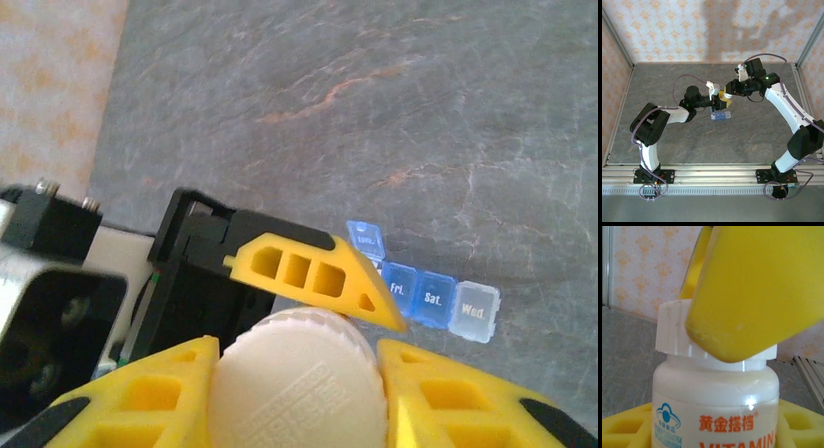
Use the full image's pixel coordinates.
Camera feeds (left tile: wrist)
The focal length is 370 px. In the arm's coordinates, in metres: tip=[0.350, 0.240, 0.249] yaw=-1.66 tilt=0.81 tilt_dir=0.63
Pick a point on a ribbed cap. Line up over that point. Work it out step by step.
Ribbed cap: at (299, 382)
Going straight down, the gripper lands at: (304, 358)
Gap right in the image ≈ 0.008 m
Gap up in the image ≈ -0.002 m
Image right, in the arm's axes = (cos(yaw), sin(yaw)) = (cos(-1.66), sin(-1.66)) = (-0.089, -0.996)
Image up, in the arm's axes = (-sin(yaw), cos(yaw)) = (0.996, -0.089)
Move = gap right × image right + gap up × image up = 0.008 × (-0.089, -0.996) + (-0.002) × (0.996, -0.089) = (-0.003, -0.008) m
Target = tip + move = (0.350, 0.240) + (-0.003, -0.008) = (0.347, 0.232) m
Length of the move = √((-0.003)² + (-0.008)²) = 0.009 m
Already lined up (within 0.02 m)? 0.009 < 0.02, so yes
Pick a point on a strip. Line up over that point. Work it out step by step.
Strip: at (430, 301)
Going straight down, the gripper lands at: (304, 358)
Gap right in the image ≈ -0.028 m (as if seen from straight overhead; perspective puts the point's pixel right of the landing spot)
Gap up in the image ≈ -0.003 m
Image right, in the arm's axes = (cos(yaw), sin(yaw)) = (cos(-1.66), sin(-1.66)) = (-0.089, -0.996)
Image up, in the arm's axes = (-sin(yaw), cos(yaw)) = (0.996, -0.089)
Move = gap right × image right + gap up × image up = -0.028 × (-0.089, -0.996) + (-0.003) × (0.996, -0.089) = (0.000, 0.028) m
Target = tip + move = (0.350, 0.240) + (0.000, 0.028) = (0.350, 0.268) m
Length of the move = √(0.000² + 0.028²) = 0.028 m
Already lined up (within 0.02 m)? 0.028 ≥ 0.02, so no
